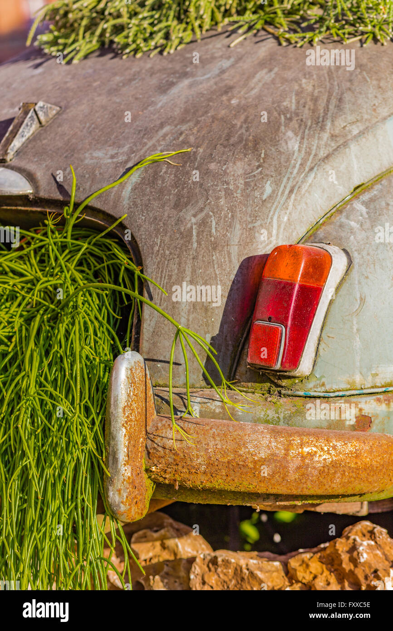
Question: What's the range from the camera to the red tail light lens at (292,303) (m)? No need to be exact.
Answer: around 0.82 m

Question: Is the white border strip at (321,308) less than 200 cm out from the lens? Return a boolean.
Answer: true

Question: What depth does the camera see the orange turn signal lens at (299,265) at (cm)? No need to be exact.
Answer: around 82 cm

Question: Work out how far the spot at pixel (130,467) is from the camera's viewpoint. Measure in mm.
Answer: around 811 mm

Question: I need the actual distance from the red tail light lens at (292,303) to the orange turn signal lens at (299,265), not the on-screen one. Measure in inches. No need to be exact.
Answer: around 2 in

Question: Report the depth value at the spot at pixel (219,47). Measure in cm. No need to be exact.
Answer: around 115 cm

